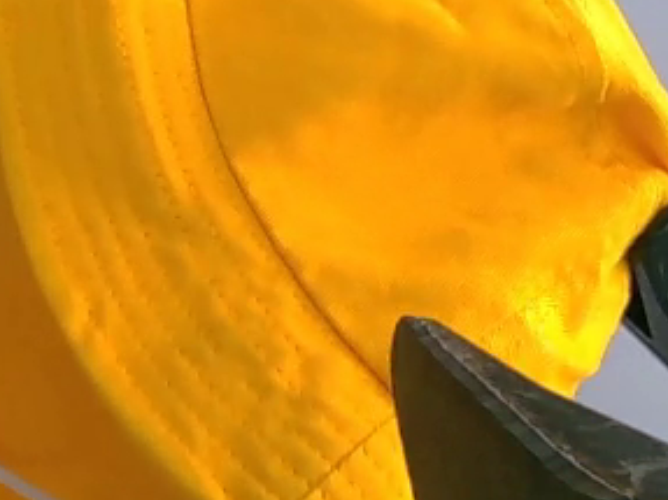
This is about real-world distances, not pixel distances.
Operator: how far away is the point at (448, 194) from the point at (396, 438)
Robot: Estimated: 6.0 centimetres.
Operator: the point at (396, 438) or the point at (420, 436) nearer to camera
Robot: That would be the point at (420, 436).
Operator: Could you check which is nearer to the camera, the point at (119, 233) or the point at (448, 66)?
Robot: The point at (119, 233) is closer.
